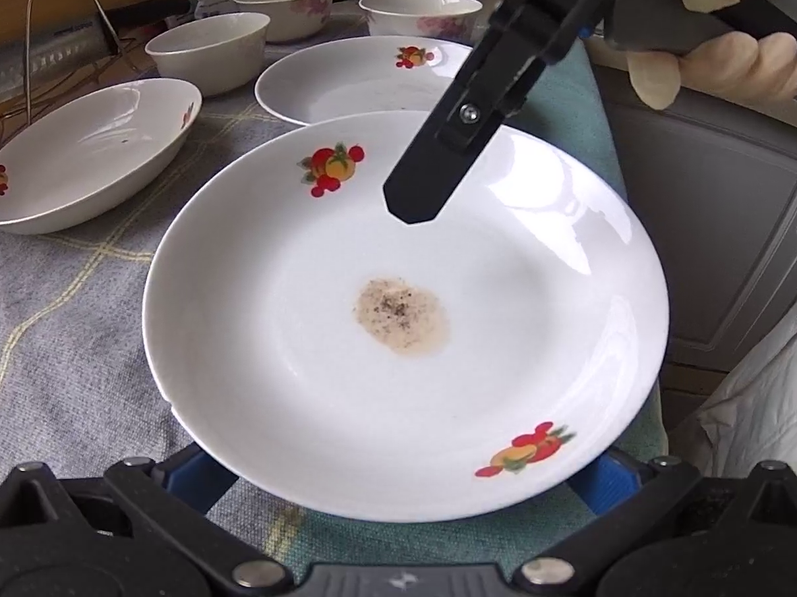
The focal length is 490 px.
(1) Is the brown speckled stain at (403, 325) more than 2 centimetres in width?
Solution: Yes.
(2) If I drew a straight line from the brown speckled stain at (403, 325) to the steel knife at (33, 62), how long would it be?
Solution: That's roughly 0.392 metres.
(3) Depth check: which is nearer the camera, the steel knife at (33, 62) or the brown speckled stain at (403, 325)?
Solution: The brown speckled stain.
